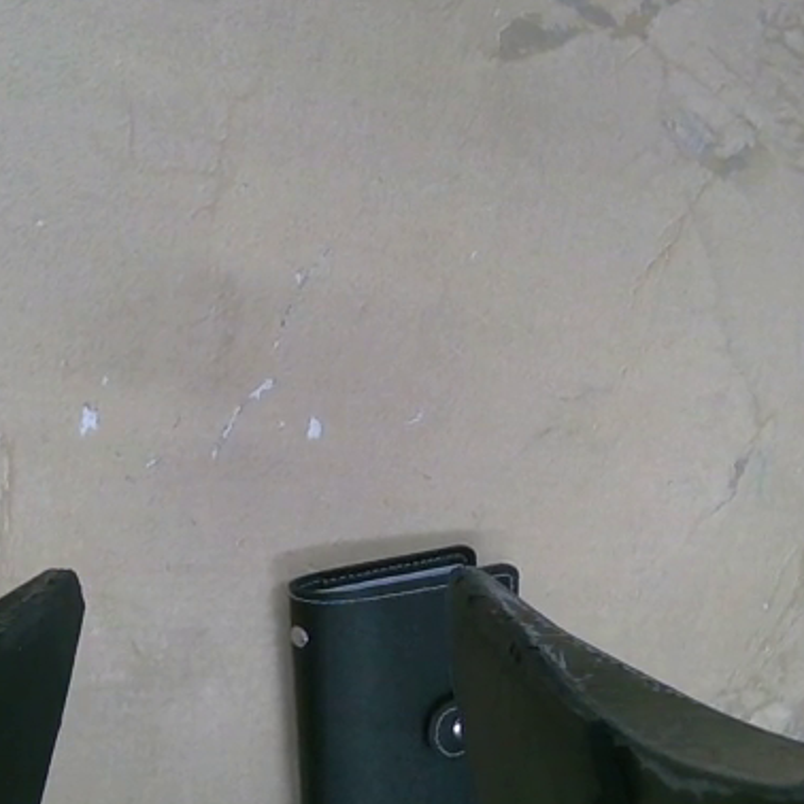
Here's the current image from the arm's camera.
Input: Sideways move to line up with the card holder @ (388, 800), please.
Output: 3.6cm right
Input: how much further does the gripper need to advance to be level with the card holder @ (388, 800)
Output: 1.7cm
